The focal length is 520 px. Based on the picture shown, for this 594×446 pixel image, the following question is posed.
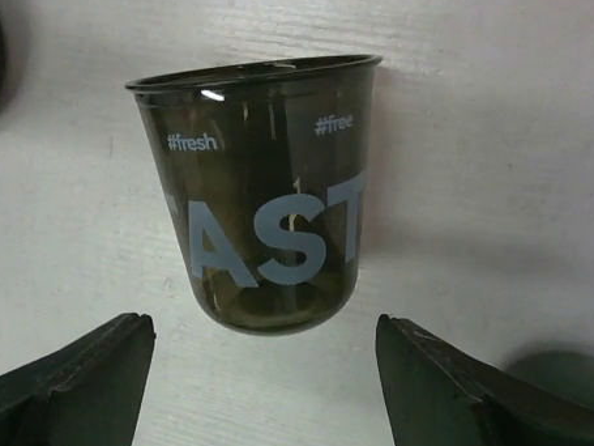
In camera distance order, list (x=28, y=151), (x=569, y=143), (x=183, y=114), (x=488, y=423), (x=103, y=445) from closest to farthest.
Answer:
1. (x=488, y=423)
2. (x=103, y=445)
3. (x=183, y=114)
4. (x=569, y=143)
5. (x=28, y=151)

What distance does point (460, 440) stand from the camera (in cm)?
8.2

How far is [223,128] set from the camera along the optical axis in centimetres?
14.5

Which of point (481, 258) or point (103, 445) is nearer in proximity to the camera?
point (103, 445)

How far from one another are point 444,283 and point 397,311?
0.025 meters

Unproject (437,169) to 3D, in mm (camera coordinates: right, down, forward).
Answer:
(59, -22, 219)

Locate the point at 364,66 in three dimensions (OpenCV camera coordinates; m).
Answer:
(0.021, -0.048, 0.160)

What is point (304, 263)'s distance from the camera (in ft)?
0.544

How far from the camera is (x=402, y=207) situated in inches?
8.86

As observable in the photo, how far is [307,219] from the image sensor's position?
159 millimetres

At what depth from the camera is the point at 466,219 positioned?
0.726 ft

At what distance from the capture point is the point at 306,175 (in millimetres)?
153

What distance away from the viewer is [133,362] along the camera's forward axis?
0.409 ft

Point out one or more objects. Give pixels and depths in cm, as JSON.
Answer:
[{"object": "takeout coffee", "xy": [266, 223], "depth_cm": 15.7}, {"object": "white table", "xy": [528, 66], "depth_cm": 20.5}]

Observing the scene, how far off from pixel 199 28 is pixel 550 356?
207 millimetres

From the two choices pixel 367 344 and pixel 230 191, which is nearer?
pixel 230 191

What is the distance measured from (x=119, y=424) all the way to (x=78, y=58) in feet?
0.611

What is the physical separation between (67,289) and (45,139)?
0.079 meters
